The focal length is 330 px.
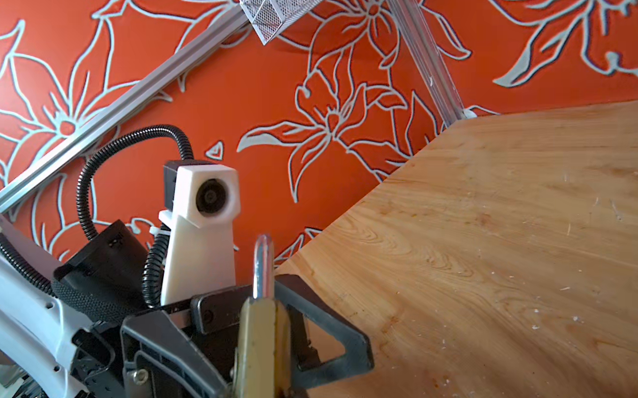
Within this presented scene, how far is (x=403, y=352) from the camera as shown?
0.36 m

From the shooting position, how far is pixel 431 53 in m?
0.78

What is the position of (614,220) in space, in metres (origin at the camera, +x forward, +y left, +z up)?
(0.375, -0.277, -0.021)

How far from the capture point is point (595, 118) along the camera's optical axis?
531 mm

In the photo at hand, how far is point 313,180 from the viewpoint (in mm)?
748

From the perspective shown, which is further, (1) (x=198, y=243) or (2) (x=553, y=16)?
(2) (x=553, y=16)

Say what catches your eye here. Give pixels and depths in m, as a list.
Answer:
- padlock (262, 369): 0.078 m

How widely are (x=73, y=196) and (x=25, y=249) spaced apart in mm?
374

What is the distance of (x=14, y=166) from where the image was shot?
535 millimetres

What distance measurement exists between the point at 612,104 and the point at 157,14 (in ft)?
2.38

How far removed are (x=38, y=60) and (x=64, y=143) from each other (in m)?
0.15

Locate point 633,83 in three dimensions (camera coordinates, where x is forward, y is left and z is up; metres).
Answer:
(0.539, -0.413, 0.144)

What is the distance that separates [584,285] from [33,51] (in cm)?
82.9

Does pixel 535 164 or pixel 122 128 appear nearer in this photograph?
pixel 535 164

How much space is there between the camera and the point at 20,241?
0.27m

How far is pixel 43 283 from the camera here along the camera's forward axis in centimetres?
25.7

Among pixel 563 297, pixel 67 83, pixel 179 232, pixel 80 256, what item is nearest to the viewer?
pixel 179 232

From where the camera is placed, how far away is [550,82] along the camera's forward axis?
62.6 centimetres
